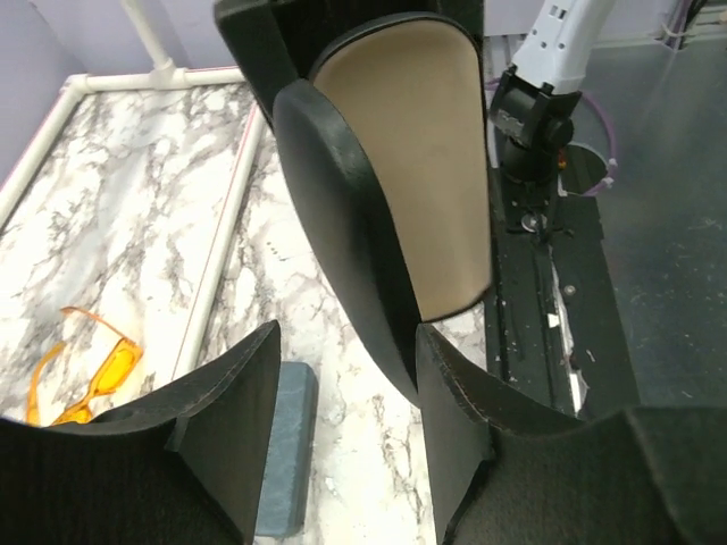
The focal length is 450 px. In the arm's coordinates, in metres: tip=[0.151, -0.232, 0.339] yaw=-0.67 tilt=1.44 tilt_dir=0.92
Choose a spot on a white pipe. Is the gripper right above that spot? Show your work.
White pipe: at (195, 332)
Where the gripper would land: (409, 481)
Offset right in the image: about -0.234 m
Offset up in the image: about 0.159 m
Image right, in the arm's axes = (cos(yaw), sin(yaw)) = (cos(-0.67), sin(-0.67)) = (0.784, -0.621)
Image up, in the arm's axes = (-sin(yaw), cos(yaw)) = (0.621, 0.784)
Move = offset right * image right + offset up * image up = -0.234 * (0.784, -0.621) + 0.159 * (0.621, 0.784) = (-0.085, 0.270) m
Goal = tip + move = (0.151, -0.232) + (-0.085, 0.270) = (0.066, 0.038) m
Distance to move = sqrt((-0.085)^2 + 0.270^2) = 0.283 m
Lined up (within 0.02 m)? 0.283 >= 0.02, so no
